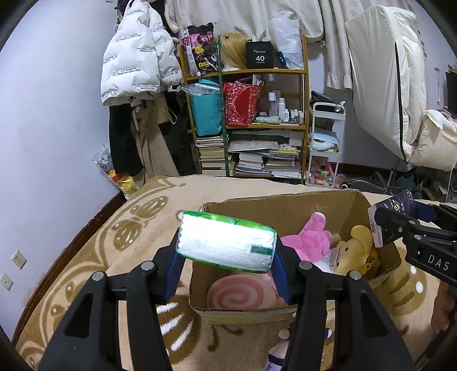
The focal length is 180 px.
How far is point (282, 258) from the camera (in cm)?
8.1
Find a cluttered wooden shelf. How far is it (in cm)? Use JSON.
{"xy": [248, 120], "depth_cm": 92.6}
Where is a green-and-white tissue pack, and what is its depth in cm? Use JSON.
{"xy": [226, 241], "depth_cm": 8.8}
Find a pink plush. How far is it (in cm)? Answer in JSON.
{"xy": [309, 243], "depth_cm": 20.9}
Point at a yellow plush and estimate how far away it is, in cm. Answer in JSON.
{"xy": [354, 250], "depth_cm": 17.7}
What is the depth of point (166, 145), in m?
1.01
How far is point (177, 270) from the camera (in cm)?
8.4
